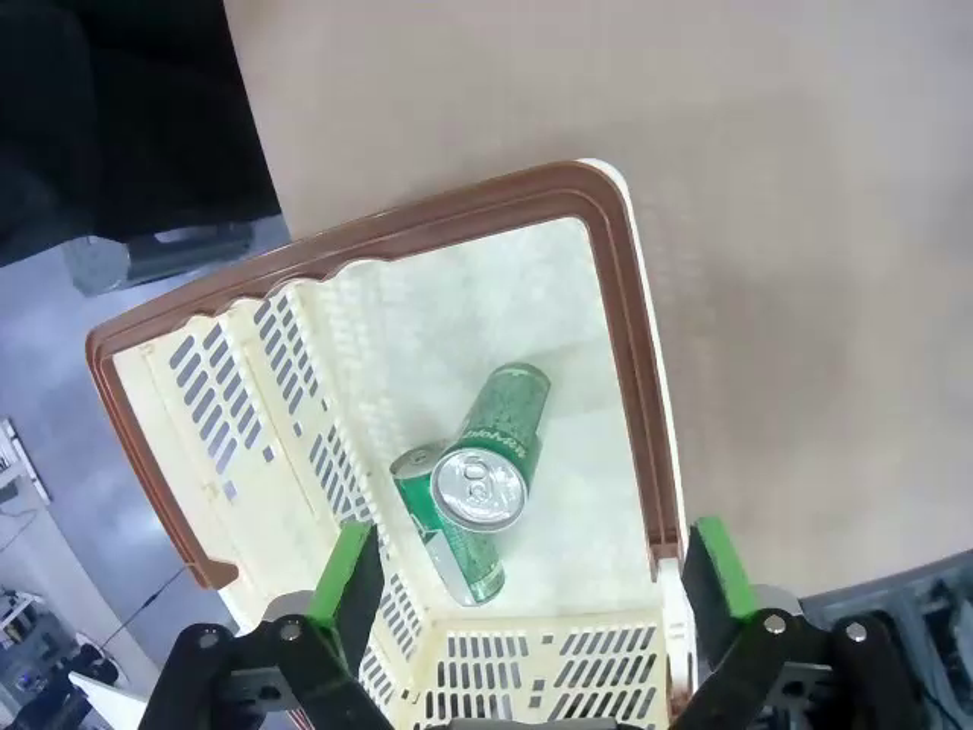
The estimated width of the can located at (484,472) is 4.6 cm.
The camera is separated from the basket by 34.6 cm.
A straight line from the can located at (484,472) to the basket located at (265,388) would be 16.4 cm long.
